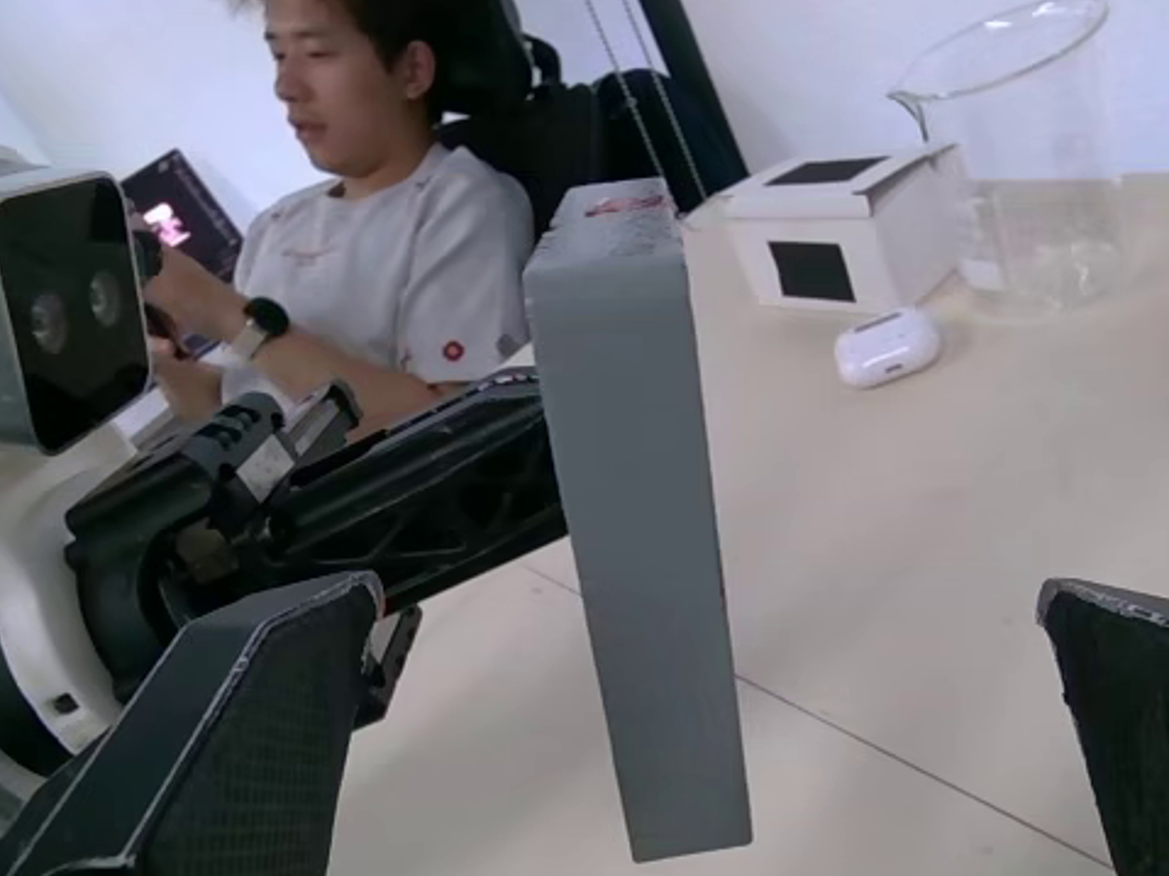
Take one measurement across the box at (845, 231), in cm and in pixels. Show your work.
True size ≈ 8.7 cm
Edges: (839, 158), (852, 311)
Size in the image = √((852 − 839)² + (311 − 158)²) = 154 px
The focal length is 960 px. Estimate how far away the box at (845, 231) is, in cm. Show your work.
Distance from the camera = focal length × true size / size in the image = 960 × 8.7 / 154 = 54.2 cm
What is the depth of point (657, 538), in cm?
9.7
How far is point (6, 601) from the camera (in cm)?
15.1
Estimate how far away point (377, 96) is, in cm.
100.5
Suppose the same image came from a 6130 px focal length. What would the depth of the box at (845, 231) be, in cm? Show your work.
Distance from the camera = focal length × true size / size in the image = 6130 × 8.7 / 154 = 346.3 cm
